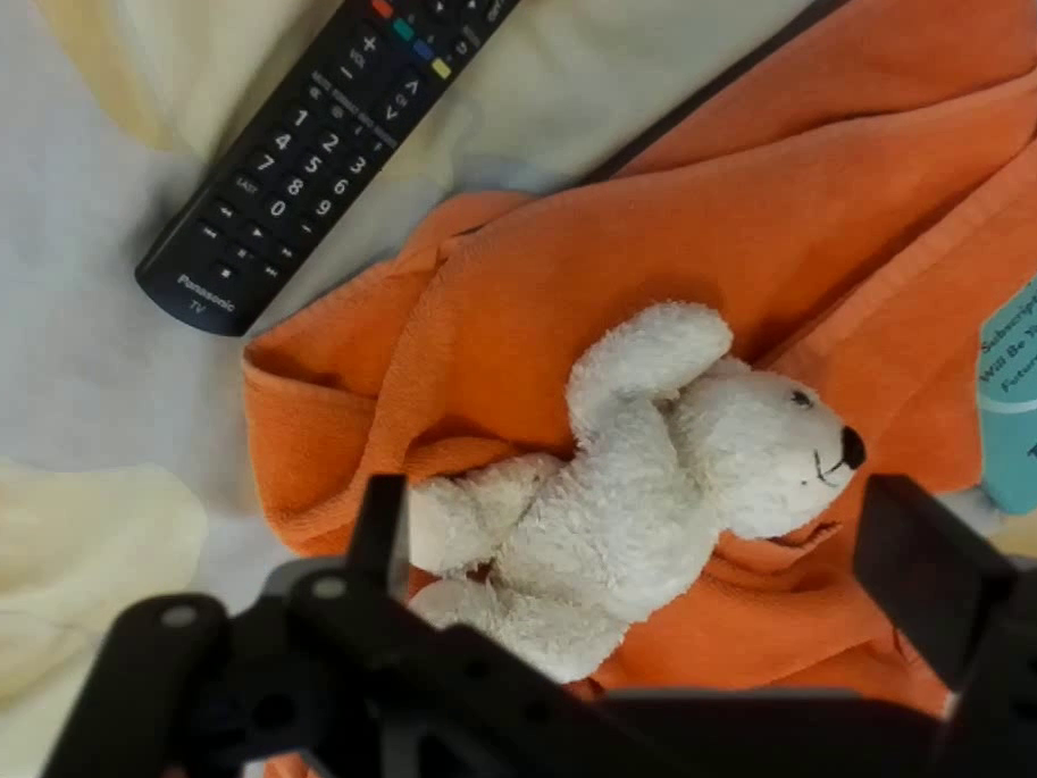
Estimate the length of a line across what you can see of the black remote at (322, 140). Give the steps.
Actual size ~ 4.7 cm
Opposite edges: (270, 97), (370, 179)
Size in the image = sqrt((370 - 270)**2 + (179 - 97)**2) = 129 px
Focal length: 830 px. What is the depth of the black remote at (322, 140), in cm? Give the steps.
Distance from the camera = focal length * actual size / size in the image = 830 * 4.7 / 129 = 30.2 cm
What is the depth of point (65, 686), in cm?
39.6
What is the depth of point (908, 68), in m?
0.34
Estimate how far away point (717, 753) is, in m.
0.09
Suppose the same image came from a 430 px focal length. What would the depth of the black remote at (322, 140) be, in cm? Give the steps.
Distance from the camera = focal length * actual size / size in the image = 430 * 4.7 / 129 = 15.7 cm
